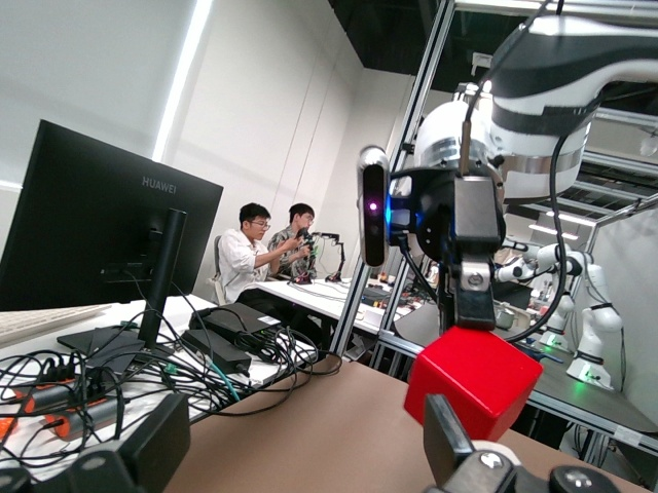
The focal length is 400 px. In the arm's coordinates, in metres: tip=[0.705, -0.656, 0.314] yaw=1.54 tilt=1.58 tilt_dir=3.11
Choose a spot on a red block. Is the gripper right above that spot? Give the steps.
Red block: at (473, 379)
Spot straight below the gripper: below the picture
Gap right in the picture ≈ 0.102 m
Gap up in the picture ≈ 0.081 m
Picture right, in the arm's axes = (cos(yaw), sin(yaw)) = (cos(1.54), sin(1.54)) = (0.031, 1.000)
Picture up, in the arm's axes = (-sin(yaw), cos(yaw)) = (-1.000, 0.031)
Move = gap right × picture right + gap up × picture up = 0.102 × (0.031, 1.000) + 0.081 × (-1.000, 0.031) = (-0.078, 0.105) m
New position = tip + move = (0.705, -0.656) + (-0.078, 0.105) = (0.627, -0.551) m
Distance to move = √((-0.078)² + 0.105²) = 0.131 m
Lined up (within 0.02 m)? 0.131 ≥ 0.02, so no
